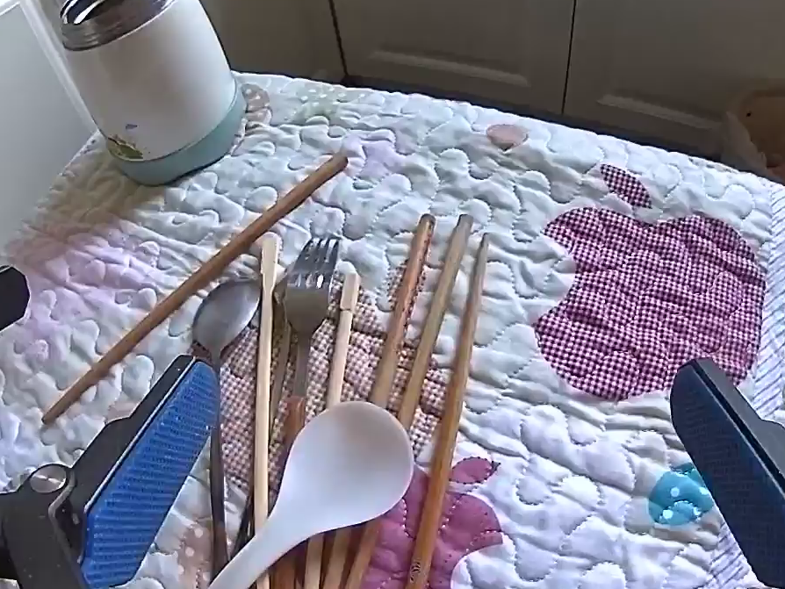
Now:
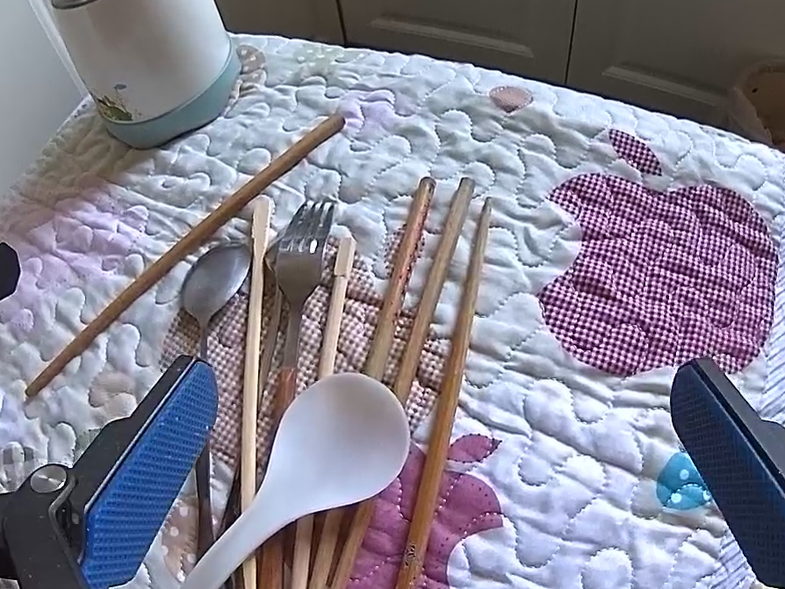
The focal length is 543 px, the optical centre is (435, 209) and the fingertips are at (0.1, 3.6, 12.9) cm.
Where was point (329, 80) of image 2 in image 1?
[332, 119]
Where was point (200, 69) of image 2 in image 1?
[207, 109]
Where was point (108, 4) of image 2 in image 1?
[118, 47]
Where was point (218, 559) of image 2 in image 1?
[232, 578]
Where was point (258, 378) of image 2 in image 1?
[269, 407]
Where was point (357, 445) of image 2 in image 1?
[363, 468]
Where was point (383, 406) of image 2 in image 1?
[387, 432]
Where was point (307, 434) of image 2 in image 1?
[316, 459]
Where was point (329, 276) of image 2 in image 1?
[335, 309]
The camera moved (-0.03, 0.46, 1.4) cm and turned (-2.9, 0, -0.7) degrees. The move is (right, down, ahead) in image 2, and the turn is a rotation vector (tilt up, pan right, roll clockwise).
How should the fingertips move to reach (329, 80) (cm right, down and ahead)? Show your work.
Same point in image 1: (332, 119)
Lens distortion: small
With the camera's turn undone = (332, 119) rotated by (2.9, 0, 0.7) degrees = (332, 89)
Shift in y = 89 - 80 = 9 px, too small to triangulate
Estimated depth ≈ 33.3 cm
Right of the camera ≈ -6.7 cm
Down from the camera ≈ -8.2 cm
Offset = (right, down, depth) - fingertips = (-6.7, -8.2, 33.3) - (0.1, 3.6, 12.9) = (-6.8, -11.8, 20.4) cm
Between the fingers? no
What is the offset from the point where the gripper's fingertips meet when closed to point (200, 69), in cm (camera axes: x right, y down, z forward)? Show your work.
Same point in image 1: (207, 109)
Lens distortion: too large to triangulate
Estimated depth ≈ 30.4 cm
Right of the camera ≈ -14.4 cm
Down from the camera ≈ -8.6 cm
Offset = (right, down, depth) - fingertips = (-14.4, -8.6, 30.4) - (0.1, 3.6, 12.9) = (-14.5, -12.2, 17.5) cm
Between the fingers? no
